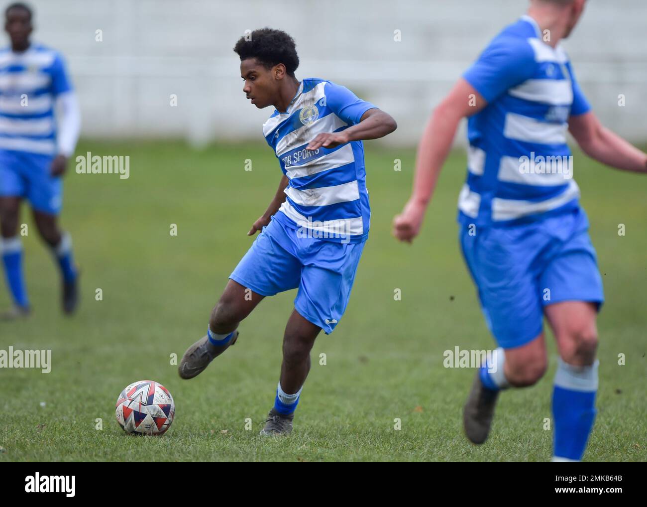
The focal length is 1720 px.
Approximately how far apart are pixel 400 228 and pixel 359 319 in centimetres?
1382

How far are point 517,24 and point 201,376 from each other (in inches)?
294

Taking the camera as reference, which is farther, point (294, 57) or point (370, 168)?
point (370, 168)

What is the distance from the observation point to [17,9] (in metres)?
17.2

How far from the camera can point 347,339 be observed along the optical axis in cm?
1844

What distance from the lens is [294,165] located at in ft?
32.3

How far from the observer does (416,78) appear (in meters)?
41.3

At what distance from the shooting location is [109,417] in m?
10.9

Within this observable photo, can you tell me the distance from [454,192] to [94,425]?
26.2m

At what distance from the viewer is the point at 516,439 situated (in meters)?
9.95

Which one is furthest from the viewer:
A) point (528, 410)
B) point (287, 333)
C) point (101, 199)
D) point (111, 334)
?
point (101, 199)

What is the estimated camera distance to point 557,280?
24.0ft

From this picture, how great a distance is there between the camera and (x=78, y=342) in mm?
17172

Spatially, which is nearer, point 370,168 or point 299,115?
point 299,115

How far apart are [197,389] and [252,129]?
2938cm

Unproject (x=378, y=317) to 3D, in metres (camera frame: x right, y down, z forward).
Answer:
(0.67, 0.78, 20.94)

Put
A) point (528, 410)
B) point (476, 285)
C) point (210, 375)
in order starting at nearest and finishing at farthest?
point (476, 285) < point (528, 410) < point (210, 375)

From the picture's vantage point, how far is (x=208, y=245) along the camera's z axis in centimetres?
2978

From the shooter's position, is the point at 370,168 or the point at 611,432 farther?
the point at 370,168

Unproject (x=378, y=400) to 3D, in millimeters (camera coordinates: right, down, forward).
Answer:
(404, 1079, 12609)

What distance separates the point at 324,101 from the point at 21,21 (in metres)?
8.44

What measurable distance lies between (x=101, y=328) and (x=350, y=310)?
164 inches

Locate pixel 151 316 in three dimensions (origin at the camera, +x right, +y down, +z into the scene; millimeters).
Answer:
(-2044, 748, 20422)
